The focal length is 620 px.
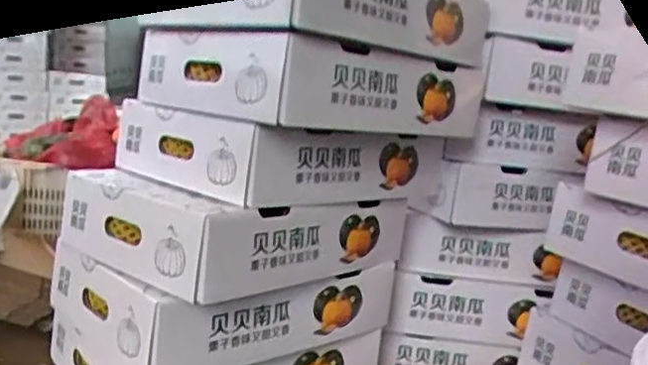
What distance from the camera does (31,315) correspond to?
3.801 ft

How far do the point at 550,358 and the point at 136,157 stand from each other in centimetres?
56.7

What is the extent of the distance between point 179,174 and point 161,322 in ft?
0.574

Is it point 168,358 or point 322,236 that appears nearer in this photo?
point 168,358

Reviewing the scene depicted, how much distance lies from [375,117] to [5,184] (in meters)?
1.279

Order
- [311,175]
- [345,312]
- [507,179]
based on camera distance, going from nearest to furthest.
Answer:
[311,175] → [345,312] → [507,179]

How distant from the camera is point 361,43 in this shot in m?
0.632

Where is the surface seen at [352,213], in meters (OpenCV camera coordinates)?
(0.034, 0.037, 0.732)

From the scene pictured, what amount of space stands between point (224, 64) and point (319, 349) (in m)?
0.361

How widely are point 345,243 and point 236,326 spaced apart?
0.537 feet

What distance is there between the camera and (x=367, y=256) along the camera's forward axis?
0.773 metres

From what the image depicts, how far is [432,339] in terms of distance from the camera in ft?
2.967

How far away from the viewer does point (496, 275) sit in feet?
2.972

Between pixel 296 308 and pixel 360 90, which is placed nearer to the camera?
pixel 360 90

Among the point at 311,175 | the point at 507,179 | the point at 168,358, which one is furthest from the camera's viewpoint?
the point at 507,179

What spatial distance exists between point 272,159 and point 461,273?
0.404m

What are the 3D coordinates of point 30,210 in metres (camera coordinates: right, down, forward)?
(-0.787, 0.076, 1.666)

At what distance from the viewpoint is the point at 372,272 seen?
788mm

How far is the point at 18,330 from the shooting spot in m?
1.204

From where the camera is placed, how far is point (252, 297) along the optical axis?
65.4 centimetres

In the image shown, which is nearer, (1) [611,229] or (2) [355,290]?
(1) [611,229]

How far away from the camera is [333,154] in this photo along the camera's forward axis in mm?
688

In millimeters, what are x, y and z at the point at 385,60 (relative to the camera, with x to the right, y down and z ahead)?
(66, -131, 662)
